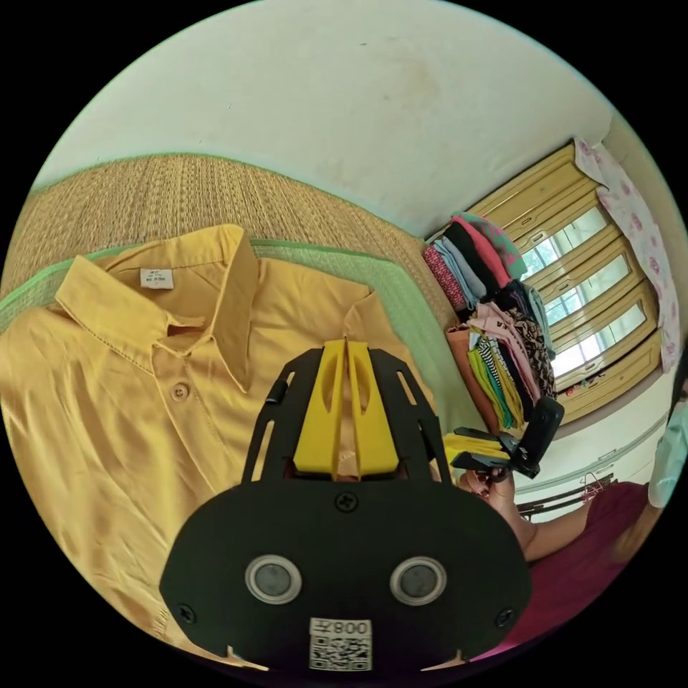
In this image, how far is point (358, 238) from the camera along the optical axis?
494mm

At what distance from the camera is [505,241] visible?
65.8 cm

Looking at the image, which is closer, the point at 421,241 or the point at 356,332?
the point at 356,332

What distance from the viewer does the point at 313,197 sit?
1.418ft

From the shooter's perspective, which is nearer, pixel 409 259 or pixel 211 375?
pixel 211 375

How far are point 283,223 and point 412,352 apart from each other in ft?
1.182

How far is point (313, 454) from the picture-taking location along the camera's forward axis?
64mm

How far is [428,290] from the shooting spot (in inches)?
27.83

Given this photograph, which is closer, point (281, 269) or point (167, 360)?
point (167, 360)

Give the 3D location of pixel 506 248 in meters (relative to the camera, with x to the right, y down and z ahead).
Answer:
(0.720, -0.456, 0.668)

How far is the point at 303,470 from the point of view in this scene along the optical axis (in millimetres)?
61

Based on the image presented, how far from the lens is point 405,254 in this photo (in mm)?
711

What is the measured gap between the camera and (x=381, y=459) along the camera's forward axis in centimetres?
6.2

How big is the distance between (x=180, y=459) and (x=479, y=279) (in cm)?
108.2

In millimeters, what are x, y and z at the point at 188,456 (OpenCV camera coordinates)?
(-126, 85, 118)

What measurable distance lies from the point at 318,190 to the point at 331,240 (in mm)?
240

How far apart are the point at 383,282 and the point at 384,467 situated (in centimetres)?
45.7

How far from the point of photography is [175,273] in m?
0.158

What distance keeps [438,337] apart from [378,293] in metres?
0.271

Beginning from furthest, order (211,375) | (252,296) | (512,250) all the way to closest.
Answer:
(512,250) → (252,296) → (211,375)

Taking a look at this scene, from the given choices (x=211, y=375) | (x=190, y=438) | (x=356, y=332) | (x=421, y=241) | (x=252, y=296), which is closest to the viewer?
(x=190, y=438)

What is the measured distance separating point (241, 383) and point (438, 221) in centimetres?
140.3

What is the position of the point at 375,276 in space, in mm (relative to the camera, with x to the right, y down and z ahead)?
(69, -169, 448)
